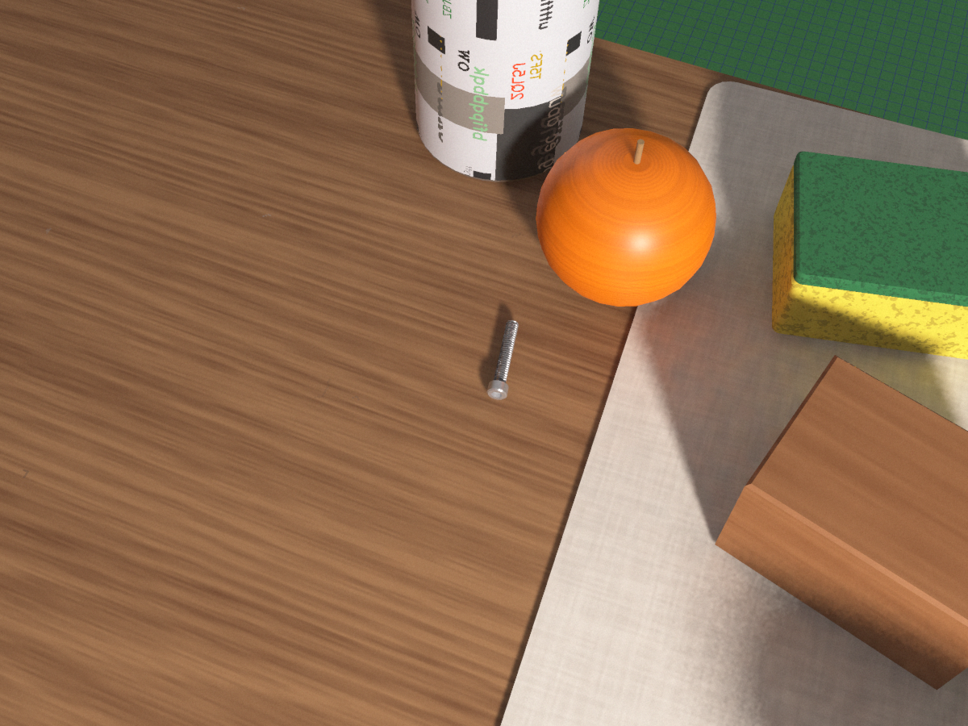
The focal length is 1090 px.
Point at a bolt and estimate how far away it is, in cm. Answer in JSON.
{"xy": [503, 363], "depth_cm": 41.8}
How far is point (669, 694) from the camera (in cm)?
35.6
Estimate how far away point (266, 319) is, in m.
0.43
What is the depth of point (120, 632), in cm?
36.5
